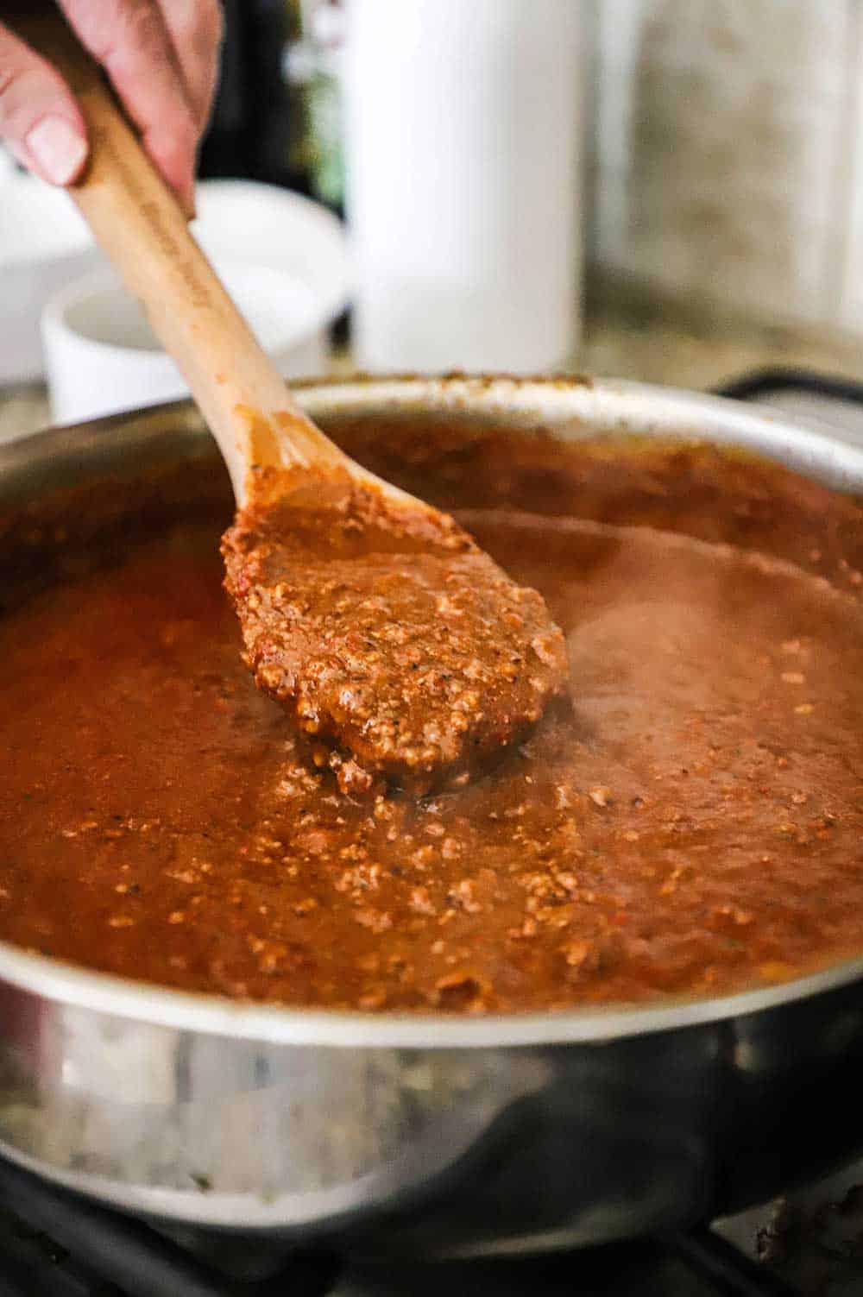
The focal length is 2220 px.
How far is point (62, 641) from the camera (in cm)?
62.7
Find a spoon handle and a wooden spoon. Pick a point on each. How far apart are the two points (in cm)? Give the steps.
Spoon handle: at (180, 281), depth ≈ 60.4 cm
Wooden spoon: at (318, 516), depth ≈ 59.8 cm
Gap across the image ≈ 7.5 cm
Depth gap = 60.4 - 59.8 = 0.6 cm
Distance = √(gap across the image² + depth gap²) = √(7.5² + 0.6²) = 7.5 cm
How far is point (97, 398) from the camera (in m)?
0.704
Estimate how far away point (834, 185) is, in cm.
78.9
